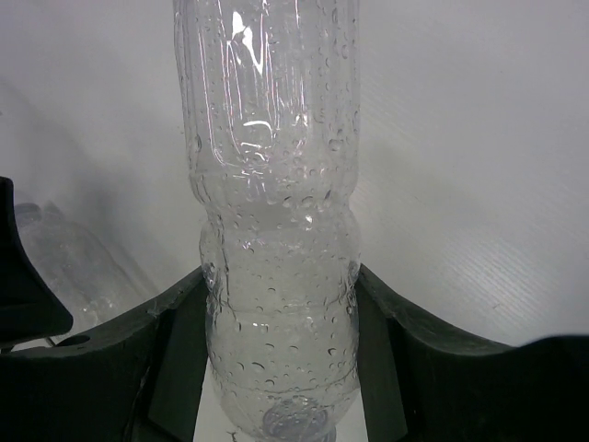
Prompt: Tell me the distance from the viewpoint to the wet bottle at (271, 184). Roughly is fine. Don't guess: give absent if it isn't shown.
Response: About 4 inches.

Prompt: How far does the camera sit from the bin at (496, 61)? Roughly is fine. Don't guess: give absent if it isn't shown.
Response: absent

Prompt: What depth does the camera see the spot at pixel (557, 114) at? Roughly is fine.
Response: About 10 inches.

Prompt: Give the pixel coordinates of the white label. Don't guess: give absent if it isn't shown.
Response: absent

